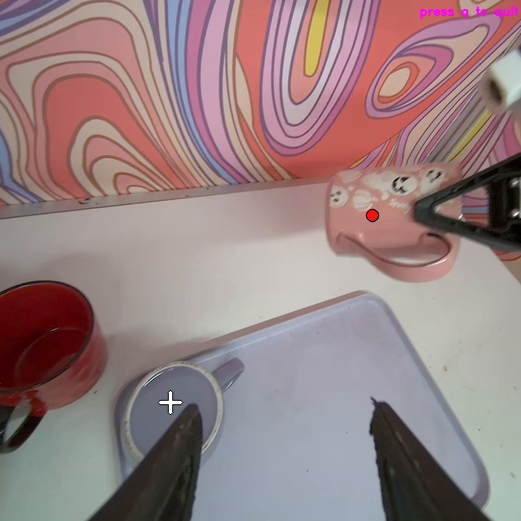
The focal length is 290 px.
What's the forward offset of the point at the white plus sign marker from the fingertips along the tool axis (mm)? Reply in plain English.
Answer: The point at the white plus sign marker lies ahead of the gripper tips, along the gripper axis, by 101mm.
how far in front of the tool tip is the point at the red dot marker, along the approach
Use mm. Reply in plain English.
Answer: Along where the gripper points, the separation between its tips and the point at the red dot marker is 188mm.
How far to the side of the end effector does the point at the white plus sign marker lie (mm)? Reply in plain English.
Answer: Taken left-right from the claw, the point at the white plus sign marker is located 93mm left.
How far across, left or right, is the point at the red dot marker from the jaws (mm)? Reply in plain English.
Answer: The left-right offset of the point at the red dot marker with respect to the end effector is 80mm right.
